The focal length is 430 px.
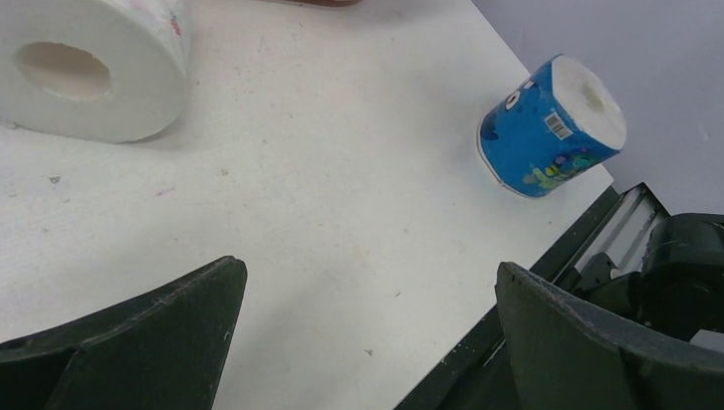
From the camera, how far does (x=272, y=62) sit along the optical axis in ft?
1.22

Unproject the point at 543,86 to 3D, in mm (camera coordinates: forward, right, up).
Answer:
(385, 164, 108)

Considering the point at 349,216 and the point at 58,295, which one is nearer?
the point at 58,295

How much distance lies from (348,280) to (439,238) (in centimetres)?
10.0

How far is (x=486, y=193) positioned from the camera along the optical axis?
16.67 inches

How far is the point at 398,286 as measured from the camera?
1.051ft

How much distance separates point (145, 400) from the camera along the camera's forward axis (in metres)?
0.09

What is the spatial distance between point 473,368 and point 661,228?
191mm

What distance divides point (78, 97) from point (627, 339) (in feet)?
0.89

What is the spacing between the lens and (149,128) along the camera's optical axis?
0.867ft

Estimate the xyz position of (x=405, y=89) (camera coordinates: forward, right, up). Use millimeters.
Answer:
(443, 45, 118)

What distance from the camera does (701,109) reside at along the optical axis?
524 millimetres

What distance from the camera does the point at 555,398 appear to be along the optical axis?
9.4cm

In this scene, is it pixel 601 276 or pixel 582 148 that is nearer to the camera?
pixel 582 148

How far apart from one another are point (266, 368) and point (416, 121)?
0.27 metres

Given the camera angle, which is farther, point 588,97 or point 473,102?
point 473,102

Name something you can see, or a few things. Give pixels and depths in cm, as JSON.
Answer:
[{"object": "spare blue roll", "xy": [551, 125], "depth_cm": 37.9}]

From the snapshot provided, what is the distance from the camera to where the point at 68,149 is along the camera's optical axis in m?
0.26
